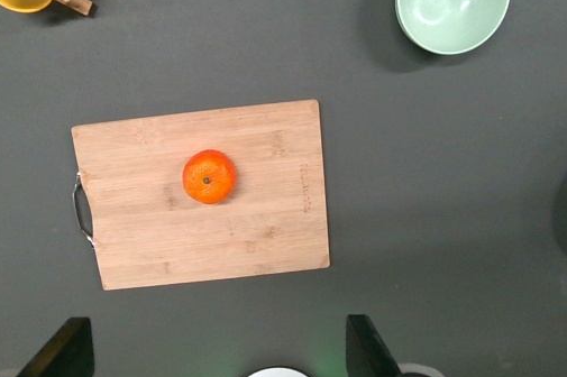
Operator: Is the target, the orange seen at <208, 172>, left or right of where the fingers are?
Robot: Left.
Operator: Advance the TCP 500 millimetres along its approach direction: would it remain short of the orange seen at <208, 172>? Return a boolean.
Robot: False
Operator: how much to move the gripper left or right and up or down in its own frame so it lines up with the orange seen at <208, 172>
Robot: Left by 39 millimetres; up by 39 millimetres.
